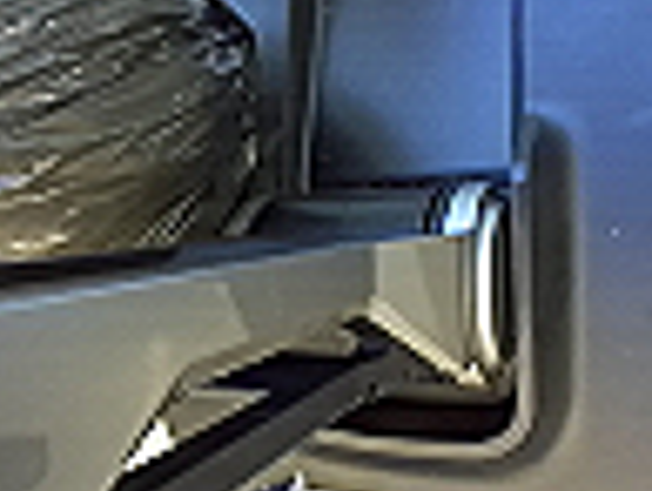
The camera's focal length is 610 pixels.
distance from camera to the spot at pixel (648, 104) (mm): 356
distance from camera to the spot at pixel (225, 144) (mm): 370
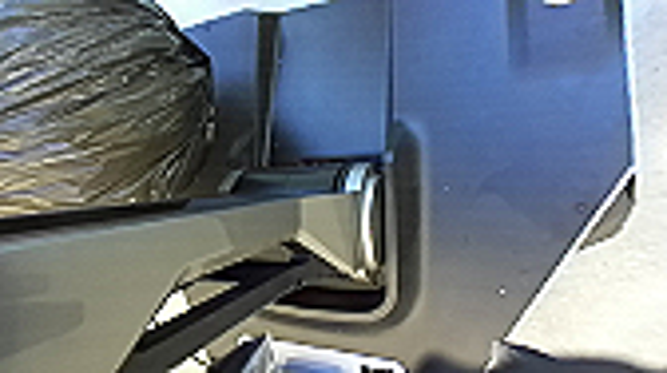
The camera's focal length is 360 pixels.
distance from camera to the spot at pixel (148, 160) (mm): 320
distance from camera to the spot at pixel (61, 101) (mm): 276
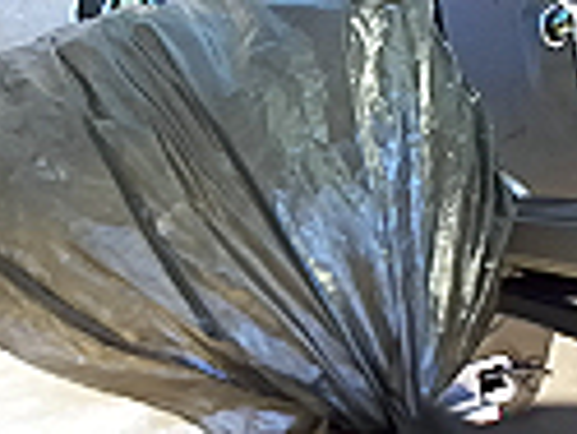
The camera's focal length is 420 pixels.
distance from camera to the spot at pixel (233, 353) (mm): 134
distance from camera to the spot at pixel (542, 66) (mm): 564
